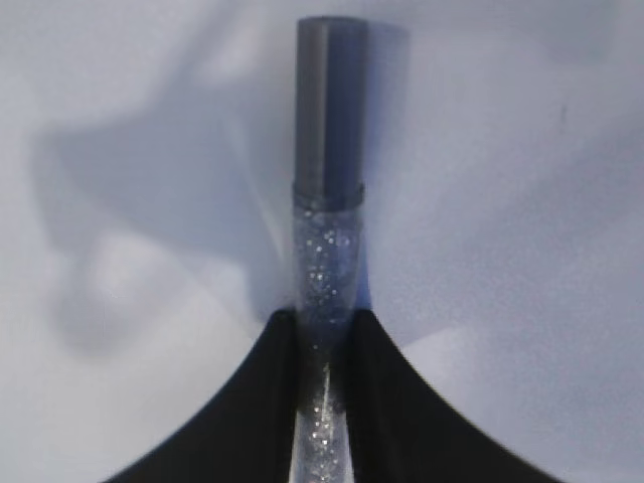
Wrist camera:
Measured from the camera, point (x=146, y=430) is 0.138 m away.
The distance between the lens and point (x=210, y=233) is 0.109 m.
The range from the camera to point (x=238, y=397) is 0.080 m.
